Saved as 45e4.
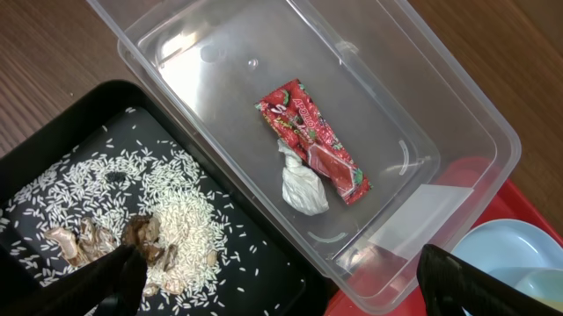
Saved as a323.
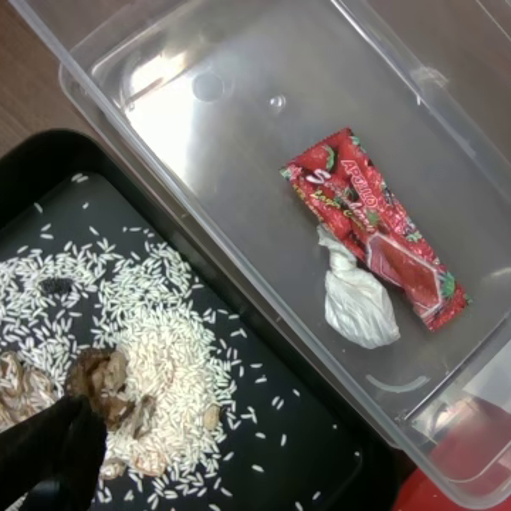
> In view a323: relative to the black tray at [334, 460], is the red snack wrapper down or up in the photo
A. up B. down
A
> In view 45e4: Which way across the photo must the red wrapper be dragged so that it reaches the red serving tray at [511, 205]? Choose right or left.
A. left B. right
B
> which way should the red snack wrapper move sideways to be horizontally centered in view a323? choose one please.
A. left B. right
A
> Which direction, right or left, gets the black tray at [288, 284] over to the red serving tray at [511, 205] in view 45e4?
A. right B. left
A
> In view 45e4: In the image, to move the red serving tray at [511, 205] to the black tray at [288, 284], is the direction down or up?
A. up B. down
B
